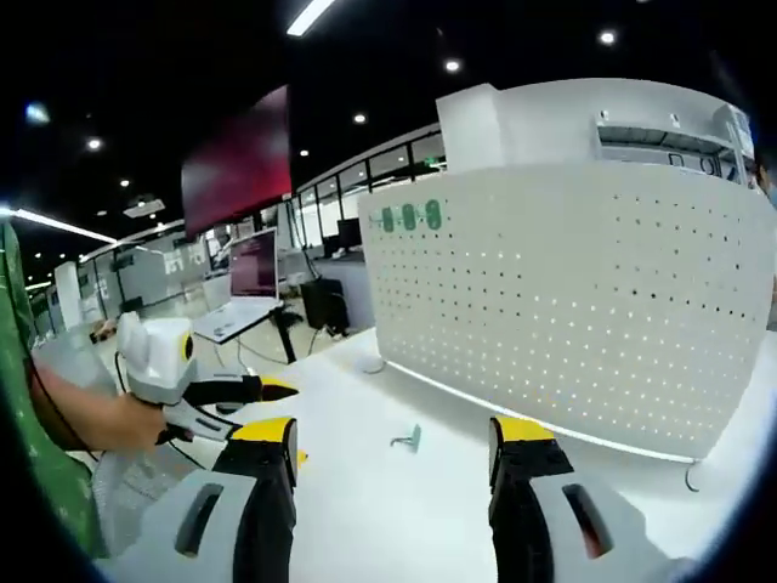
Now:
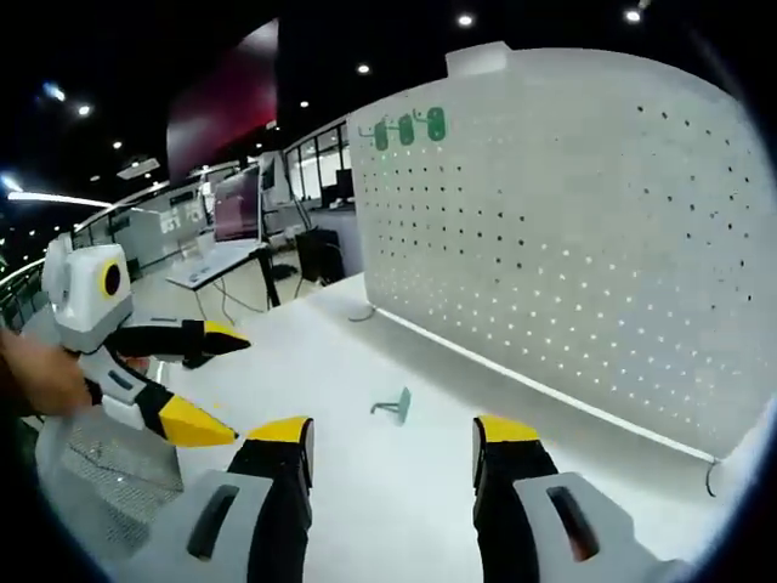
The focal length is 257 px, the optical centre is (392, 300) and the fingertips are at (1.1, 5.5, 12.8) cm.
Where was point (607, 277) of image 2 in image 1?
[590, 335]
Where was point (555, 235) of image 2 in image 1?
[545, 304]
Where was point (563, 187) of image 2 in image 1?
[549, 261]
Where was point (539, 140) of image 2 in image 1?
[525, 227]
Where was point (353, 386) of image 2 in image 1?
[371, 426]
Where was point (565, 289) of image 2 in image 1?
[554, 346]
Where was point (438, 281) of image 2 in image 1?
[441, 339]
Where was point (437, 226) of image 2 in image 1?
[439, 295]
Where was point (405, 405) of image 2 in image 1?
[417, 438]
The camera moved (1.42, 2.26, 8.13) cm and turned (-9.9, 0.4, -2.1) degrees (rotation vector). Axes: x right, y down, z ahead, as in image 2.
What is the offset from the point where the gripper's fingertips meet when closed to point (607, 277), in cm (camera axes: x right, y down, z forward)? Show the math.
Same point in image 1: (590, 335)
Lens distortion: too large to triangulate
Estimated depth ≈ 17.9 cm
Right of the camera ≈ 20.3 cm
Down from the camera ≈ -2.2 cm
Offset = (right, down, depth) − fingertips = (20.3, -2.2, 17.9) − (1.1, 5.5, 12.8) = (19.2, -7.7, 5.1) cm
Between the fingers? no
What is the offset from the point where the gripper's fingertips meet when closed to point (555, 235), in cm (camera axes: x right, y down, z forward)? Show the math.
Same point in image 1: (545, 304)
Lens distortion: too large to triangulate
Estimated depth ≈ 20.9 cm
Right of the camera ≈ 15.9 cm
Down from the camera ≈ -6.4 cm
Offset = (right, down, depth) − fingertips = (15.9, -6.4, 20.9) − (1.1, 5.5, 12.8) = (14.8, -11.9, 8.1) cm
Between the fingers? no
